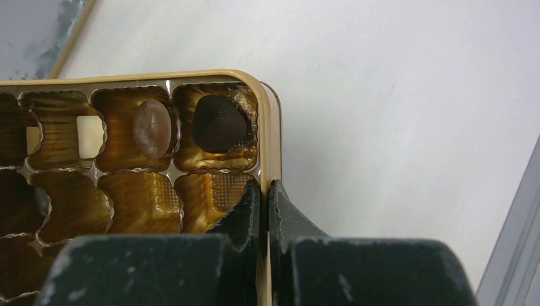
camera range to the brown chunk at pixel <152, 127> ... 161 mm.
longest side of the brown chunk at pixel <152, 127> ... 35 mm.
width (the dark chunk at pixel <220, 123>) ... 30 mm.
